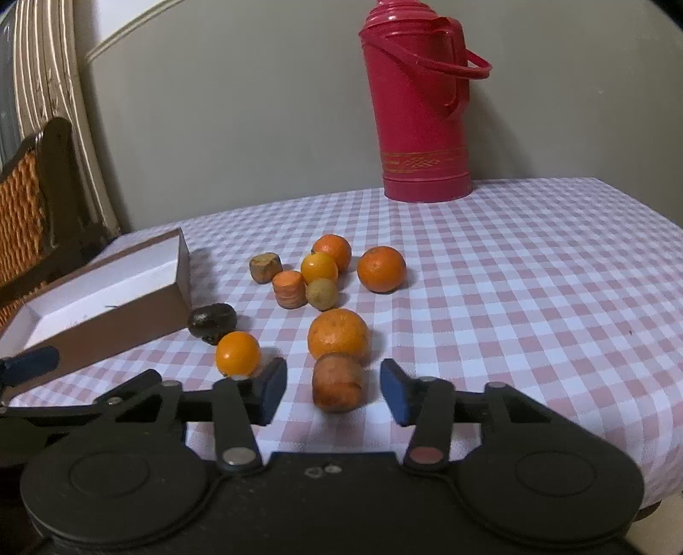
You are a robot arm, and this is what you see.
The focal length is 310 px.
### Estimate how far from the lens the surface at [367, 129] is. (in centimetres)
54.6 cm

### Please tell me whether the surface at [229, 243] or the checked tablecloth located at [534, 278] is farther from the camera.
the surface at [229, 243]

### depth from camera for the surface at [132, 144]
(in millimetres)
616 mm

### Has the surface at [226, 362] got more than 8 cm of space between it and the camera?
yes

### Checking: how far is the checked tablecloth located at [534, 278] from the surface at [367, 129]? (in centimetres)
43.6 cm

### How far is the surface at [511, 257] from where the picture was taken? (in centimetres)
28.0 cm

